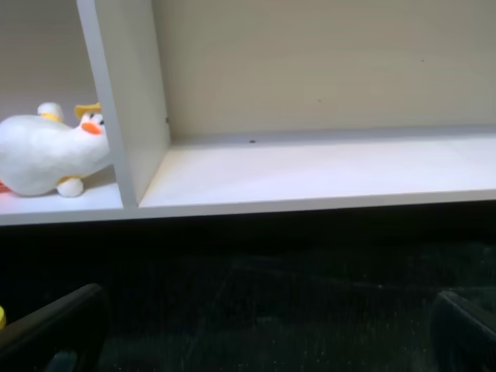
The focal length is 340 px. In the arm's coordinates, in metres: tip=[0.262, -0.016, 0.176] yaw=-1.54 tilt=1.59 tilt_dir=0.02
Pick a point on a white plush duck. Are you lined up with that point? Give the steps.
White plush duck: pixel (49, 153)
Going straight down, the gripper lands: below the picture
Gap right in the picture ≈ -0.202 m
Gap up in the picture ≈ 0.206 m
Picture right, in the arm's axes = (cos(yaw), sin(yaw)) = (cos(-1.54), sin(-1.54)) = (0.031, -1.000)
Picture up, in the arm's axes = (-sin(yaw), cos(yaw)) = (1.000, 0.031)
Move = gap right × picture right + gap up × picture up = -0.202 × (0.031, -1.000) + 0.206 × (1.000, 0.031) = (0.200, 0.208) m
Target = tip + move = (0.262, -0.016) + (0.200, 0.208) = (0.462, 0.192) m
Distance to move = √(0.200² + 0.208²) = 0.289 m
Lined up (within 0.02 m)? 0.289 ≥ 0.02, so no
